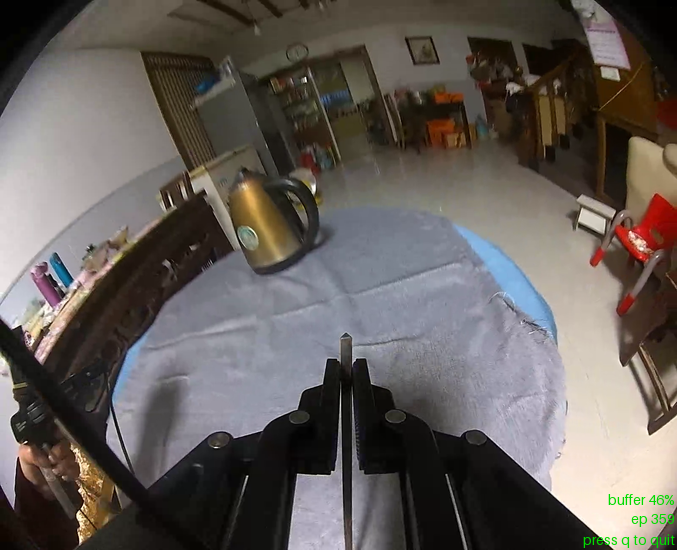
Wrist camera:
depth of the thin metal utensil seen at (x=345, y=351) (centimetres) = 11.9
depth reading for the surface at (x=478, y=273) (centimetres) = 37.0
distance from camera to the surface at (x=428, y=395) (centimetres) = 26.1
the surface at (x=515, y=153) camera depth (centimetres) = 250.5
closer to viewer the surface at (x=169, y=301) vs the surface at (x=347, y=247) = surface at (x=347, y=247)
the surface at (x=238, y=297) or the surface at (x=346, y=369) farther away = surface at (x=238, y=297)
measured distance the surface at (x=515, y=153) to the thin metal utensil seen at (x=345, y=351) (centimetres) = 384.7
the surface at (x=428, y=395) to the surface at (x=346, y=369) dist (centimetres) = 18.7
